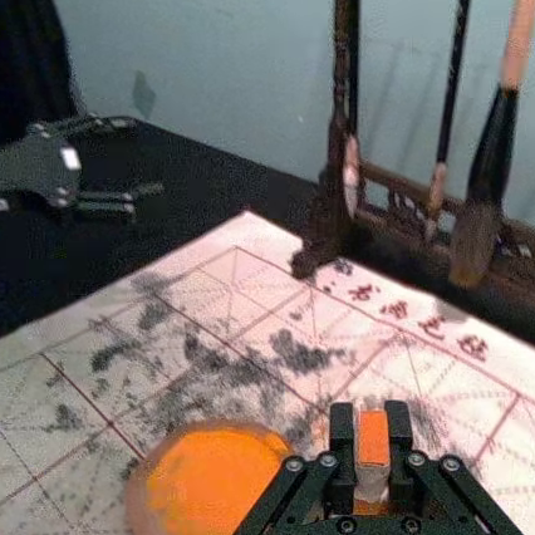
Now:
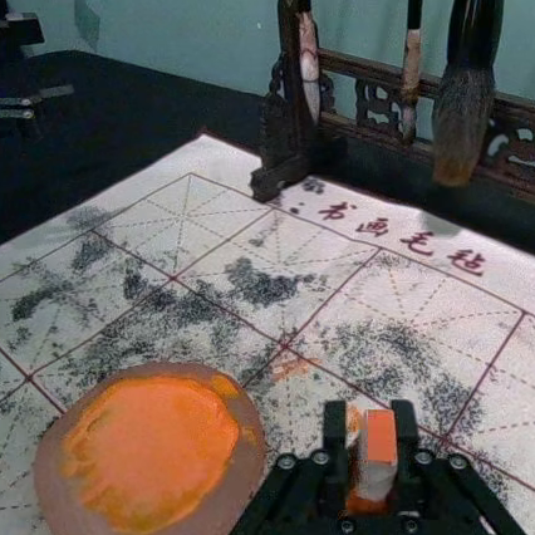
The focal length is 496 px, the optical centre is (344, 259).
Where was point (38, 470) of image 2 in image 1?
[127, 502]
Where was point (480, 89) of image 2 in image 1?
[491, 219]
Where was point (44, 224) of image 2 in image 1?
[112, 285]
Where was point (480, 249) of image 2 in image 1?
[484, 336]
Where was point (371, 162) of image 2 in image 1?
[392, 249]
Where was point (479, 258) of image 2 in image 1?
[483, 344]
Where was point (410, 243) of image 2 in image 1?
[425, 326]
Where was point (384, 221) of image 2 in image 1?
[404, 305]
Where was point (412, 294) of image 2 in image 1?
[427, 372]
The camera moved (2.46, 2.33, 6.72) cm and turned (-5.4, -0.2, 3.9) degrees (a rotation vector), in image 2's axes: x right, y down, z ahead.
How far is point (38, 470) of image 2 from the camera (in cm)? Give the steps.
In image 1: (127, 502)
Lens distortion: small
Without the rotation = (127, 502) rotated by (5.4, 0.2, -3.9) degrees = (153, 459)
Shift in x = 153 - 38 = 115 px
Pixels from centre = 153 - 344 = -191 px
Depth = (focal length * move right - pixels from centre * move ahead) / shift = (496 * 2.46 - (-191) * 6.72) / 115 = (1220.16 - (-1283.52)) / 115 = 2503.68 / 115 = 21.8 cm
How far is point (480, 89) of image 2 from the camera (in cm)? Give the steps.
In image 1: (491, 219)
Lens distortion: small
Without the rotation = (491, 219) rotated by (5.4, 0.2, -3.9) degrees = (490, 161)
Shift in y = 161 - 89 = 72 px
Pixels from centre = 161 - 259 = -98 px
Depth = (focal length * move down - pixels from centre * move ahead) / shift = (496 * 2.33 - (-98) * 6.72) / 72 = (1155.68 - (-658.56)) / 72 = 1814.24 / 72 = 25.2 cm
